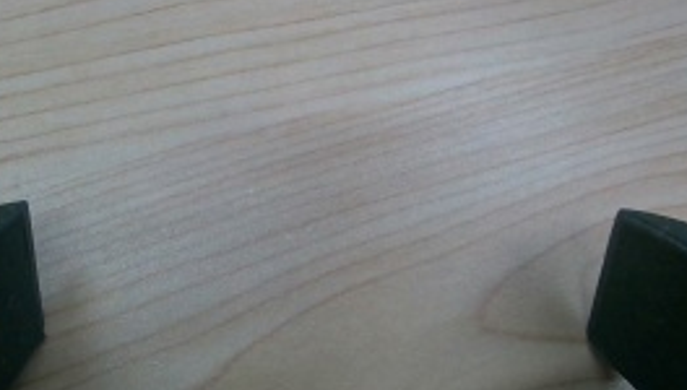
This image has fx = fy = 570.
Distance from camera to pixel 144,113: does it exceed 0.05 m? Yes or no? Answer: Yes.
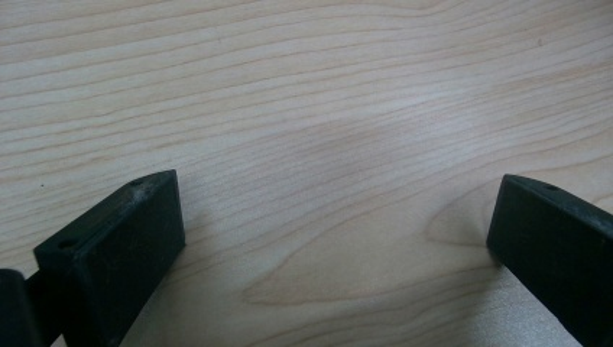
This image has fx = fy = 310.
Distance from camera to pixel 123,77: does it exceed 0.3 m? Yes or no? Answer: No.
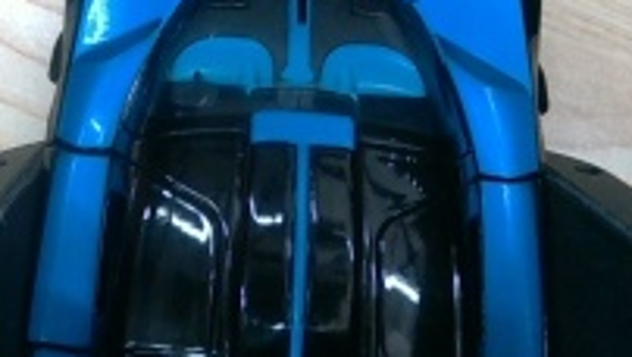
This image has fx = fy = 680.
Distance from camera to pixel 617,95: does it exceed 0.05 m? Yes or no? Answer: Yes.
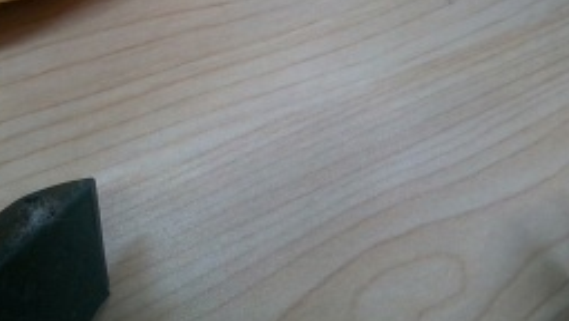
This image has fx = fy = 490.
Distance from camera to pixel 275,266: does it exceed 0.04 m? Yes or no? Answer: Yes.
